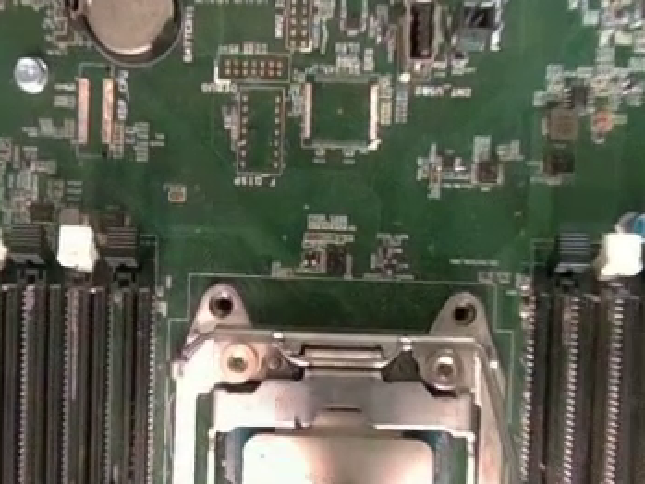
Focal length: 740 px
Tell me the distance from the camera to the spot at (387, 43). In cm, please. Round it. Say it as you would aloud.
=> Seventeen centimetres
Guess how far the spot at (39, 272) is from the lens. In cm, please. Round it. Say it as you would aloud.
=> Sixteen centimetres
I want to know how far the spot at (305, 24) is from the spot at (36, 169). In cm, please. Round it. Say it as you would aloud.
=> Seven centimetres
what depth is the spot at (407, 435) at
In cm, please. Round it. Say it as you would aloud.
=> Sixteen centimetres
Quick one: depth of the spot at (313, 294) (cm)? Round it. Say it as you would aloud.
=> Seventeen centimetres
